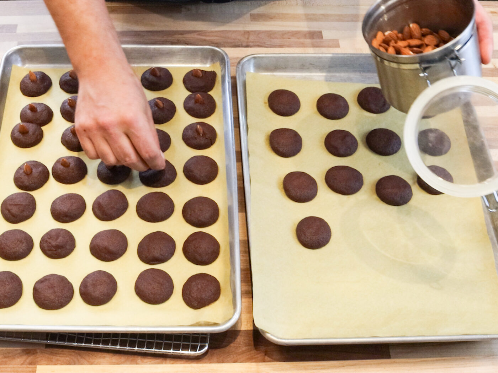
Input: is the chocolate cookie dough ball located at 53,292 thinner than 10 centimetres across
Return a boolean.
Output: True
Input: depth of the chocolate cookie dough ball located at 53,292
Output: Approx. 86.1 centimetres.
